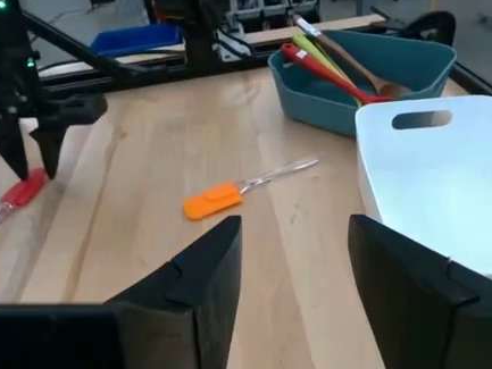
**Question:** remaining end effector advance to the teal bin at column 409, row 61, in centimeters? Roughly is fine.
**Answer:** approx. 40 cm

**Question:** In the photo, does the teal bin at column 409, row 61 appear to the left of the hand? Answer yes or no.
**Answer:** no

